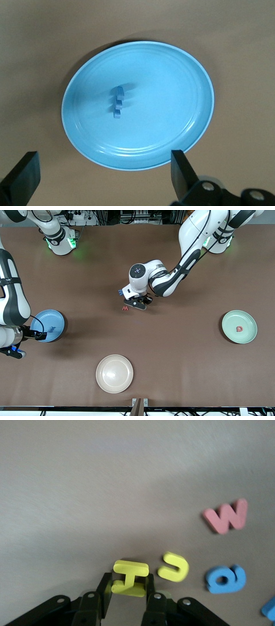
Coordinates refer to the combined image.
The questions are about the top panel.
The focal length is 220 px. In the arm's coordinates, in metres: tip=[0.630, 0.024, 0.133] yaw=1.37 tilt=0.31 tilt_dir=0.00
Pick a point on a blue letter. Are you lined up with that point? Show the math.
Blue letter: pixel (119, 102)
Spot straight below the gripper: (104, 78)
Error right in the picture ≈ 0.018 m
Error up in the picture ≈ -0.027 m
Picture right, in the arm's axes = (cos(yaw), sin(yaw)) = (cos(1.37), sin(1.37)) = (0.199, 0.980)
Picture up, in the arm's axes = (-sin(yaw), cos(yaw)) = (-0.980, 0.199)
Move = error right × picture right + error up × picture up = 0.018 × (0.199, 0.980) + (-0.027) × (-0.980, 0.199) = (0.030, 0.012) m
Target = tip + move = (0.630, 0.024) + (0.030, 0.012) = (0.660, 0.036) m
Length of the move = √(0.030² + 0.012²) = 0.032 m
Lined up (within 0.02 m)? 0.032 ≥ 0.02, so no
